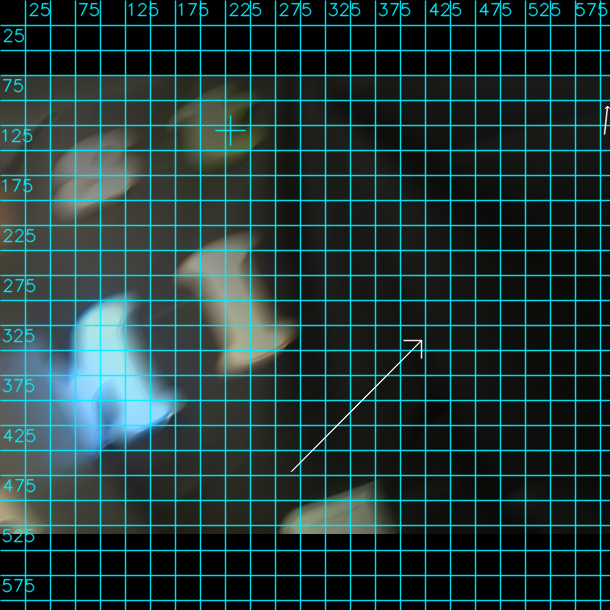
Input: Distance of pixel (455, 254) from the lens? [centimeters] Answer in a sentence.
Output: The camera's distance to pixel (455, 254) comes out to 73 cm.
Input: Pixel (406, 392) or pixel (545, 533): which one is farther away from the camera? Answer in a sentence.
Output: Comparing pixel (545, 533) and pixel (406, 392), the more distant object is pixel (406, 392).
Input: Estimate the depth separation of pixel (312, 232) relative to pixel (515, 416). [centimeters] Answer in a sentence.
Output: The difference in camera distance, pixel (312, 232) minus pixel (515, 416), is 30 cm.
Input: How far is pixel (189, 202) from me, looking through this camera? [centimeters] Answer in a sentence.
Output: The depth of pixel (189, 202) is 91 cm.
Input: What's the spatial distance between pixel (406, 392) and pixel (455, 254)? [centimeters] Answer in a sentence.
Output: The vector from pixel (406, 392) to pixel (455, 254) has a length of 37 cm.
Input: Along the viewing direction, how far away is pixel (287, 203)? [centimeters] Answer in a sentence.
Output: The estimated depth of pixel (287, 203) from the camera is 97 cm.
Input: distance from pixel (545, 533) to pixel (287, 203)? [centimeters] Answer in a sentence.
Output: The distance separating pixel (545, 533) and pixel (287, 203) is roughly 103 cm.
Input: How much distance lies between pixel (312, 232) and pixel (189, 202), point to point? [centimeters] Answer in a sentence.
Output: The distance from pixel (312, 232) to pixel (189, 202) is 31 cm.
